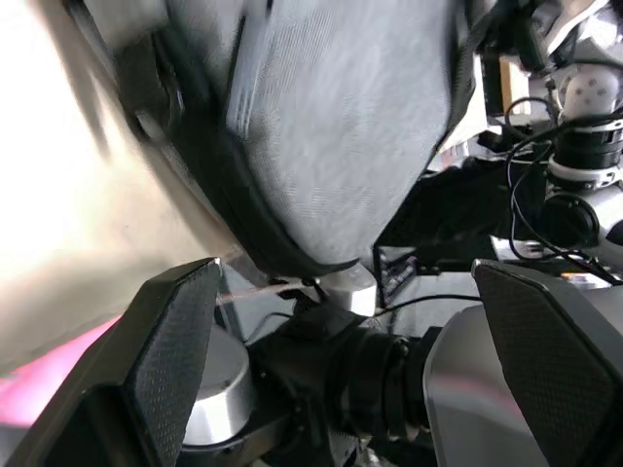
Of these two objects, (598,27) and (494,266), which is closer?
(494,266)

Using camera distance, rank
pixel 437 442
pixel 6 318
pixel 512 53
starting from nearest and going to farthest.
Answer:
pixel 6 318 → pixel 437 442 → pixel 512 53

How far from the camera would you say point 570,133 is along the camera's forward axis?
0.37m

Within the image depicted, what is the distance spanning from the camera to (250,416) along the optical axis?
27.8 centimetres

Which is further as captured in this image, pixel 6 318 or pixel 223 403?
pixel 223 403

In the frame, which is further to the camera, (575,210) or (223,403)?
(575,210)

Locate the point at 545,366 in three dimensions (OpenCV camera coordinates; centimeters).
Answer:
(4.5, 2.6, 7.3)

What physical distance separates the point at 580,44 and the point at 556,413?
1.188 feet

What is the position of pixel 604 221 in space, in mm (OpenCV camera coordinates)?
(296, -11, 386)

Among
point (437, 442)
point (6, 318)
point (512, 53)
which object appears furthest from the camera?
point (512, 53)

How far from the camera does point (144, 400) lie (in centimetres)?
6.1

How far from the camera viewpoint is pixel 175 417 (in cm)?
7.2

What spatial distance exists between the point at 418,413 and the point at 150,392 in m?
0.21

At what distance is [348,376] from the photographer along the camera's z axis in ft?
0.88

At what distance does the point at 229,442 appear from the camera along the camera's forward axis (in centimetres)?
26.0

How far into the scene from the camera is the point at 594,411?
0.06 meters

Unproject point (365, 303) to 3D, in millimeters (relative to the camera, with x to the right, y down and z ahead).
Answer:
(69, 92, 500)

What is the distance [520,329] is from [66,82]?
0.549 ft

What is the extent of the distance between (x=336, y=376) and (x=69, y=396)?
23.8cm

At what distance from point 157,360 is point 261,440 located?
0.24m

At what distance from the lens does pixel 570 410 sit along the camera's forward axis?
0.07m

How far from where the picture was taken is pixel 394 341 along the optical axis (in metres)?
0.27
